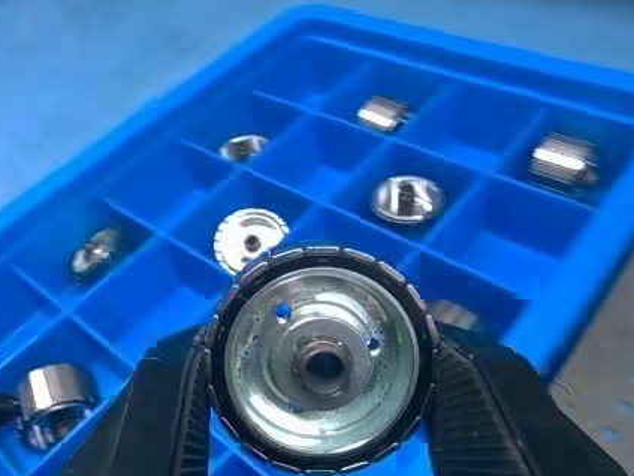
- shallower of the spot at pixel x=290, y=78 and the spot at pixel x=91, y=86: The spot at pixel x=290, y=78.
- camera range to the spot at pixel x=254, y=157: 32 cm.
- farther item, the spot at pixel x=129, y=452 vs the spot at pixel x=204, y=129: The spot at pixel x=204, y=129.
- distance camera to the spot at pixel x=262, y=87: 38 cm.
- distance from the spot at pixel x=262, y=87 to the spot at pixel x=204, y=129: 5 cm.
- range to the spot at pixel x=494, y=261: 31 cm.
